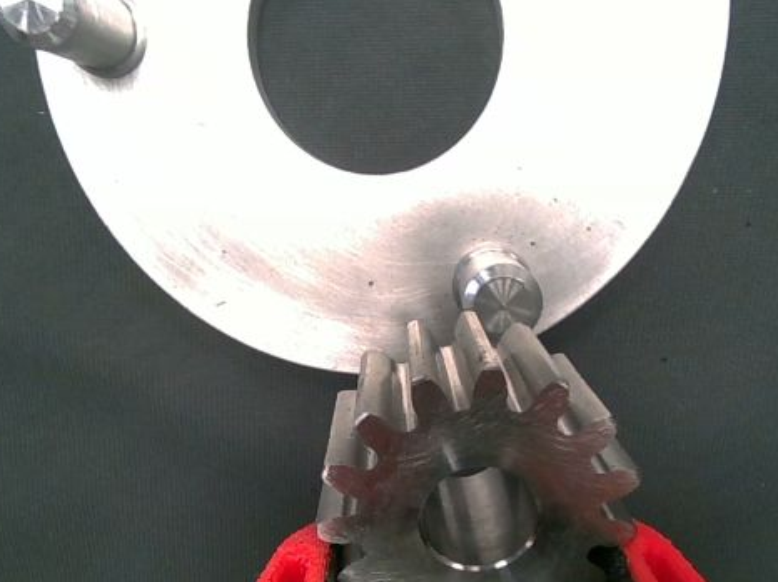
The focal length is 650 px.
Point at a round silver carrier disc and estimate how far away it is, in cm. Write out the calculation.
Pixel: (301, 255)
Edges: (75, 171), (685, 171)
Apparent span = 685 − 75 = 610 px
Real span ≈ 12.9 cm
Distance from the camera = focal length × real span / apparent span = 650 × 12.9 / 610 = 13.7 cm
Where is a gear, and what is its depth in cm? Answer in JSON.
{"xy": [498, 509], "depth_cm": 8.9}
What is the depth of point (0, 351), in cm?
15.4
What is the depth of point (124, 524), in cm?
16.7
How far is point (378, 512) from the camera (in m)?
0.081
